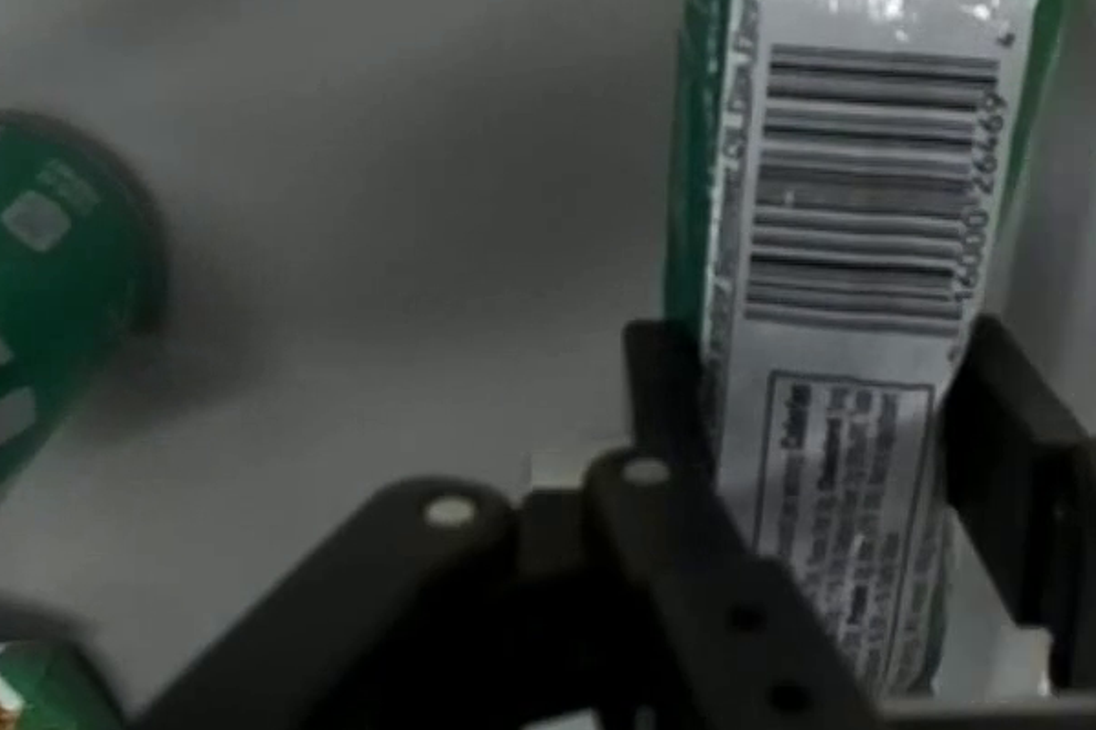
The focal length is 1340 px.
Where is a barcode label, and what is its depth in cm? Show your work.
Location: (882, 123)
Endpoints: (754, 182), (993, 199)
Apparent span = sqrt((993 - 754)**2 + (199 - 182)**2) = 240 px
True span ~ 2.6 cm
Depth = focal length * true span / apparent span = 1340 * 2.6 / 240 = 14.5 cm
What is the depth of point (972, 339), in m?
0.159
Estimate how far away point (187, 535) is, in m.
0.339
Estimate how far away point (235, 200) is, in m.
0.284
